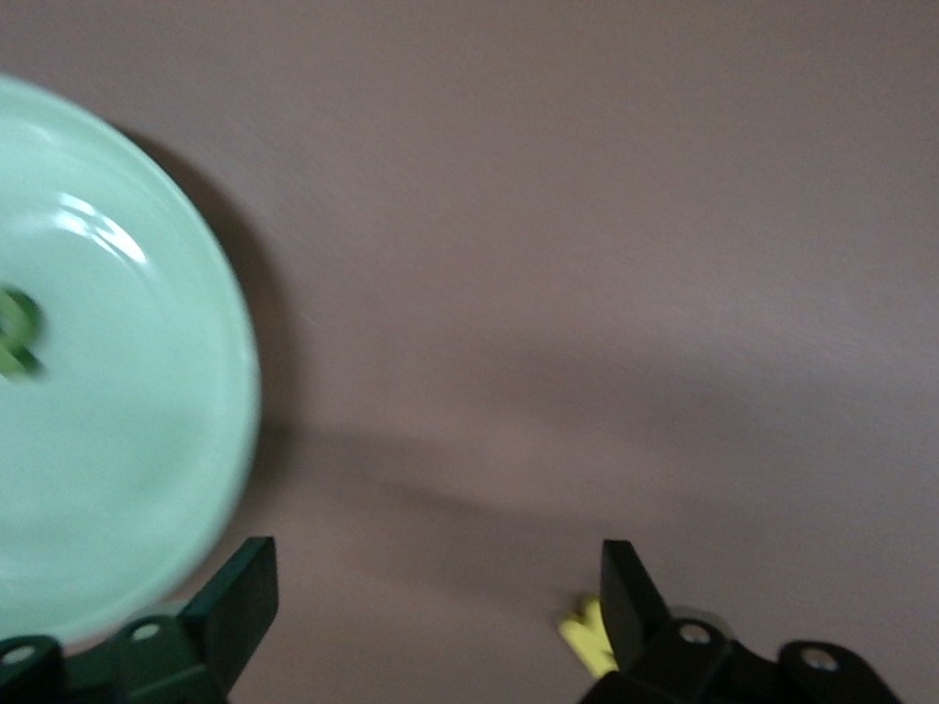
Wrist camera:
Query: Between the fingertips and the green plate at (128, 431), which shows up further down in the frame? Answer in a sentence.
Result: In the frame, the fingertips appear further down.
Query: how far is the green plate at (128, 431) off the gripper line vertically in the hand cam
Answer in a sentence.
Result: In the wrist camera image, the vertical offset of the green plate from the gripper's pointing line is 2.9 cm up.
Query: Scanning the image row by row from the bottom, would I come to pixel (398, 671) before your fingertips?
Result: Yes.
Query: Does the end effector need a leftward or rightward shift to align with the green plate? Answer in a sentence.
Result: For alignment with the green plate, the direction of travel is left.
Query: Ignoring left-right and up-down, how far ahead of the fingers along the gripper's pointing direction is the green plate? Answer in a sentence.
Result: Looking down the gripper's axis, the fingertips are behind the green plate by 5.5 cm.
